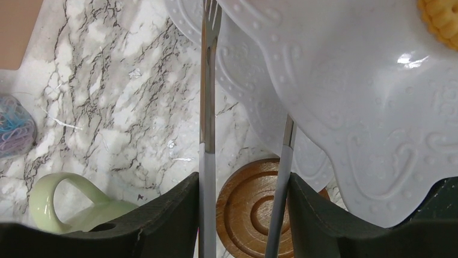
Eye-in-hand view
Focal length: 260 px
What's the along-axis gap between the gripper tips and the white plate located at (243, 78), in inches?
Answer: 3.9
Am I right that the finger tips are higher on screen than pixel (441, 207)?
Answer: yes
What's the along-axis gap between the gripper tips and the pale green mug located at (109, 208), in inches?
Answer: 0.9
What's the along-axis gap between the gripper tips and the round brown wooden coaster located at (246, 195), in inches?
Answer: 1.5
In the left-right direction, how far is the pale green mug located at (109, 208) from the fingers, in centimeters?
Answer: left 12.2
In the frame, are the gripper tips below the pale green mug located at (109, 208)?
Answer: no
